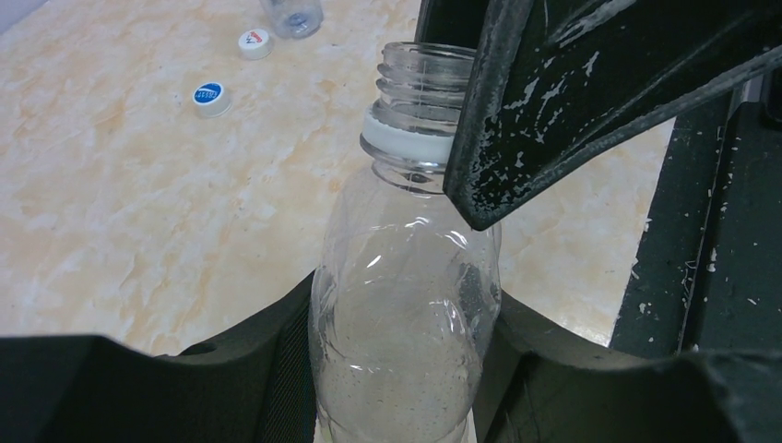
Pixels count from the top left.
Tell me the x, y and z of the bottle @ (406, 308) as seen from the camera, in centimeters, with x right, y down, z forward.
[0.2, 1.9, 8.9]

